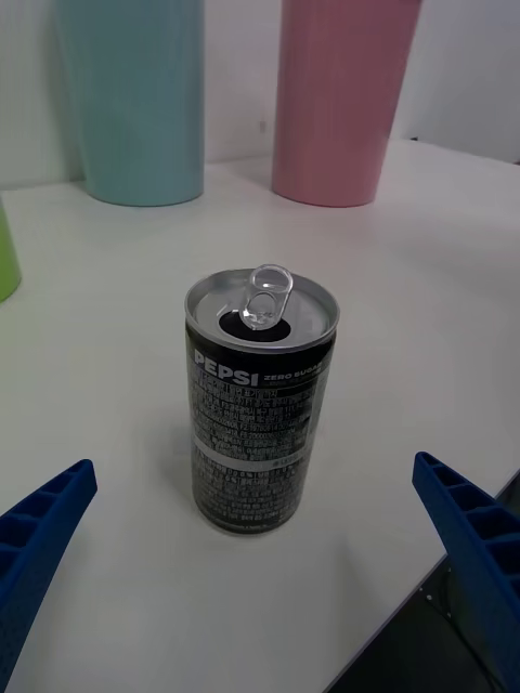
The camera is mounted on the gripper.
Tell me how far into the scene point (293,518) sits, measured from the camera.
roughly 19.3 cm
Quick one: point (504,138) nearer the lens than the can at (261,405)? (Y/N)
N
For the log: distance between point (220,344) and the can at (261,405)?
roughly 2.5 cm
What's the range from the camera to point (349,318)?
roughly 33.3 cm
Point (147,180) or point (397,284): which one is farther away from the camera?
point (147,180)
Estimate the distance from the camera to point (260,405).
roughly 13.7 cm
Roughly how far is point (260,405) from point (147,180) in the actual scene?
roughly 44.3 cm
